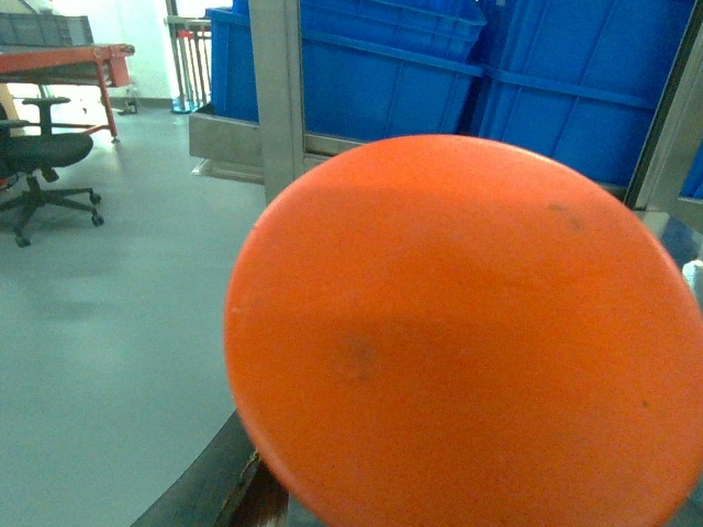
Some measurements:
what is distance of the spot at pixel 383,98 to the camera
(in cm) Format: JSON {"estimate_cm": 78.4}
Camera-to-spot at pixel 544,109 range? (in cm) Format: JSON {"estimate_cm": 74.3}
Is the spot at pixel 346,191 nearer than 5.3 centimeters to the camera or not? Format: JSON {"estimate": false}
Compare the spot at pixel 350,270 with the spot at pixel 270,59: which one is closer to the camera? Format: JSON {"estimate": "spot at pixel 350,270"}
I'm checking: the spot at pixel 226,451 further than 5 centimeters from the camera? Format: JSON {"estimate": true}
How far back from the lens is the spot at pixel 445,315? (in cm) Format: JSON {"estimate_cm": 6.1}
How far is the spot at pixel 346,191 located from the spot at pixel 544,109? (in cm) Format: JSON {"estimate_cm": 79.0}
